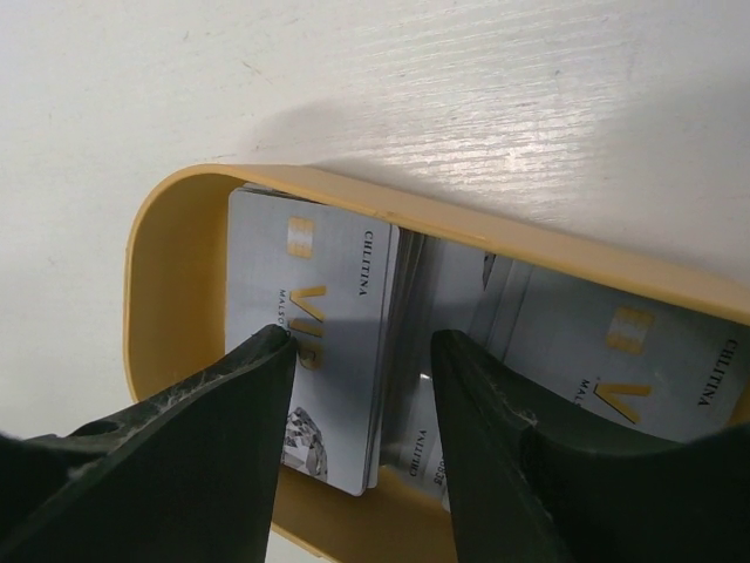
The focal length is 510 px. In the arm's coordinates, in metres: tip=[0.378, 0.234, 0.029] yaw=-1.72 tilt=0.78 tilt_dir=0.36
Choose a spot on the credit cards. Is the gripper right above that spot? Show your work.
Credit cards: at (329, 269)
Spot straight below the gripper: (362, 341)
Offset right in the image: about -0.006 m
Offset up in the image: about 0.023 m
Image right, in the arm's axes = (cos(yaw), sin(yaw)) = (cos(-1.72), sin(-1.72)) = (-0.149, -0.989)
Image up, in the arm's axes = (-sin(yaw), cos(yaw)) = (0.989, -0.149)
Move = offset right * image right + offset up * image up = -0.006 * (-0.149, -0.989) + 0.023 * (0.989, -0.149) = (0.024, 0.003) m
New position = tip + move = (0.378, 0.234) + (0.024, 0.003) = (0.402, 0.237) m
Distance to move = sqrt(0.024^2 + 0.003^2) = 0.024 m
Lined up (within 0.02 m)? 0.024 >= 0.02, so no
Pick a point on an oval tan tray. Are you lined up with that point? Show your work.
Oval tan tray: at (142, 246)
Spot straight below the gripper: (362, 341)
Offset right in the image: about -0.064 m
Offset up in the image: about 0.027 m
Image right, in the arm's axes = (cos(yaw), sin(yaw)) = (cos(-1.72), sin(-1.72)) = (-0.149, -0.989)
Image up, in the arm's axes = (-sin(yaw), cos(yaw)) = (0.989, -0.149)
Move = offset right * image right + offset up * image up = -0.064 * (-0.149, -0.989) + 0.027 * (0.989, -0.149) = (0.036, 0.059) m
New position = tip + move = (0.378, 0.234) + (0.036, 0.059) = (0.414, 0.293) m
Distance to move = sqrt(0.036^2 + 0.059^2) = 0.069 m
Lined up (within 0.02 m)? 0.069 >= 0.02, so no
